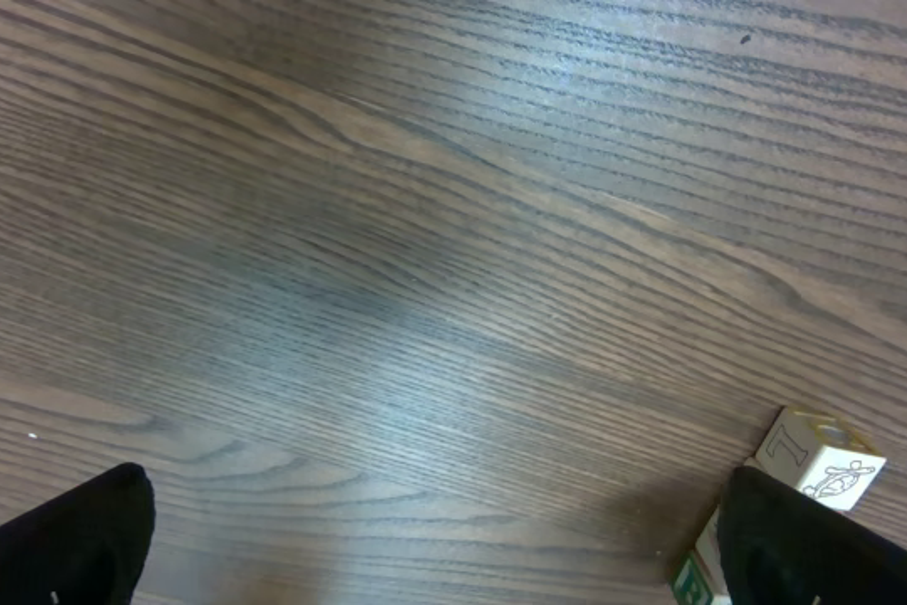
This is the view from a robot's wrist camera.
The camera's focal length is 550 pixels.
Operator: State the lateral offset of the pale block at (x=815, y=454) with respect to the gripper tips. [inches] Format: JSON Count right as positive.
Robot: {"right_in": 6.5}
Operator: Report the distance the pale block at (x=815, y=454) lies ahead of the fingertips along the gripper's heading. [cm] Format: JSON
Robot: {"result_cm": 10.7}
